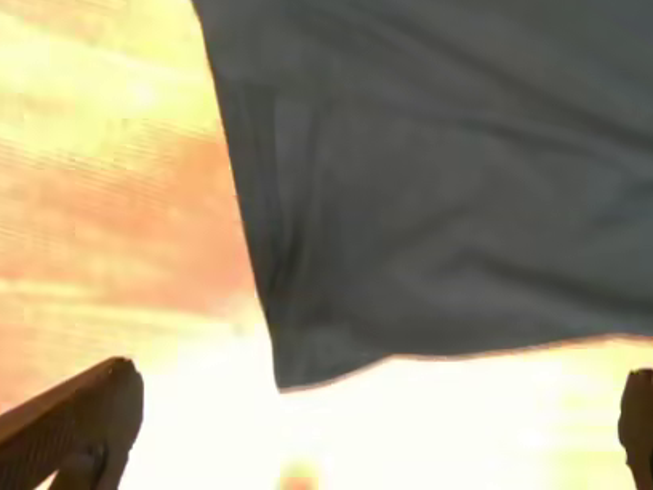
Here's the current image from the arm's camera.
| the black fabric seen at <554, 103> left or right of hand | Right. |
| the black fabric seen at <554, 103> ahead of fingertips along the tool axis | 299 mm. |
